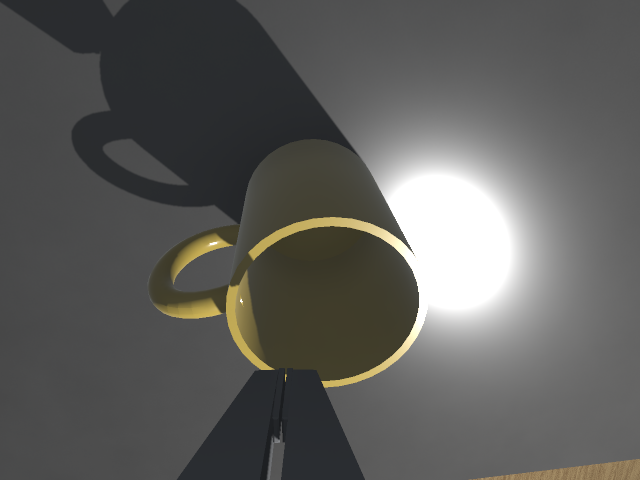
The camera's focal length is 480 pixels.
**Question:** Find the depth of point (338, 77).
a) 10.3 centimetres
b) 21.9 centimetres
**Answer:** b)

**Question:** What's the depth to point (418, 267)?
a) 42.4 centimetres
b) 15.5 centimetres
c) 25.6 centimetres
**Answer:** b)

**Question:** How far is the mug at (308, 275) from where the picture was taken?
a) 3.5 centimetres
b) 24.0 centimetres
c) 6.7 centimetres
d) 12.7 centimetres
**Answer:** b)

